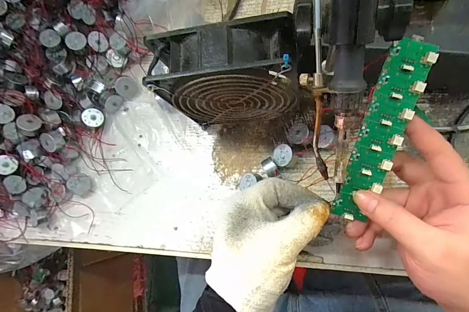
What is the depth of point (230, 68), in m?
0.236
